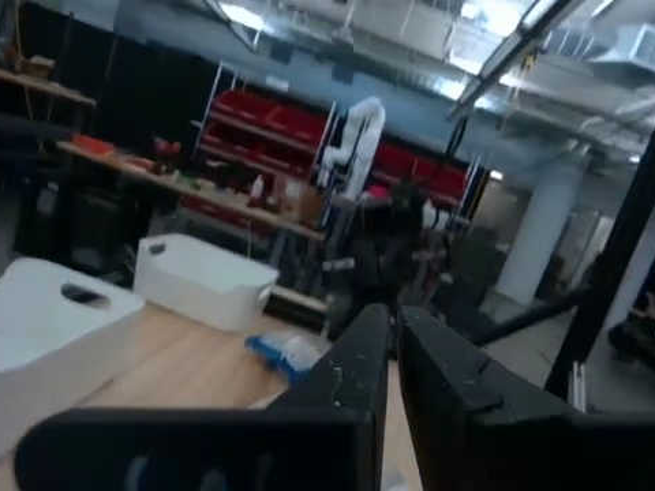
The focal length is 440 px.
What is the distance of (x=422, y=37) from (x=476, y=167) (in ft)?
3.936

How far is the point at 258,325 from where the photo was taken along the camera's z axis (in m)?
0.699

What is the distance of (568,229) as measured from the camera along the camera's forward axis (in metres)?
3.805

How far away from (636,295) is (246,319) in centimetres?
423.1

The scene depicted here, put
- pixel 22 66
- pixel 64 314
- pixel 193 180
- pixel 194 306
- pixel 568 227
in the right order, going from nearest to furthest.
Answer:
1. pixel 64 314
2. pixel 194 306
3. pixel 193 180
4. pixel 22 66
5. pixel 568 227

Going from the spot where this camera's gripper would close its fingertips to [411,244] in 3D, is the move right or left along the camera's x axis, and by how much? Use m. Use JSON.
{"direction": "right", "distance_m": 0.100}

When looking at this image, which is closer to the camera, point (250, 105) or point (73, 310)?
point (73, 310)

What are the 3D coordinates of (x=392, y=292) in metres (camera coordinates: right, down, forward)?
(0.092, 0.066, 0.617)

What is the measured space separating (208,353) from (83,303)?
0.482ft

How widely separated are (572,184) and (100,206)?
369.8 centimetres

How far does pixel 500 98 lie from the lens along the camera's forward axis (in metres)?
3.859

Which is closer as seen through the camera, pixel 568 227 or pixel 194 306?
pixel 194 306

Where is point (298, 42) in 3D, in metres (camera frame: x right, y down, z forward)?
(-0.257, -1.810, 3.974)

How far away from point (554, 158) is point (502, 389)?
4380 mm

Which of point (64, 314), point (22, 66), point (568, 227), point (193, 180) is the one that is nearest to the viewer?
point (64, 314)

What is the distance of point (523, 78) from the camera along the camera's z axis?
3.631 meters

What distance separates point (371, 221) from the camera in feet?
2.053

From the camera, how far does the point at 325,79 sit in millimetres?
4009

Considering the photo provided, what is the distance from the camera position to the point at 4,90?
11.038ft

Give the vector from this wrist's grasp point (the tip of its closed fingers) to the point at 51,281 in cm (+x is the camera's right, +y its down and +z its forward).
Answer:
(-30.1, 1.7, 36.1)

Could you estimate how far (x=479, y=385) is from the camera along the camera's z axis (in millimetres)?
64

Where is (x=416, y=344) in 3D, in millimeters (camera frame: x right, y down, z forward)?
(17, 19, 84)

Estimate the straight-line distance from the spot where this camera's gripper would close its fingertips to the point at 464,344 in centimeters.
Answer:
3.0

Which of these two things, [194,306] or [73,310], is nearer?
[73,310]

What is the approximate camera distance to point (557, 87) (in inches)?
139.58

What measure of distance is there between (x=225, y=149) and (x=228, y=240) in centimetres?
101.4

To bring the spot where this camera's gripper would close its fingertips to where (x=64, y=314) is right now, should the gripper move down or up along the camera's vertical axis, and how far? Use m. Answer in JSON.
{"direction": "down", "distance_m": 0.051}
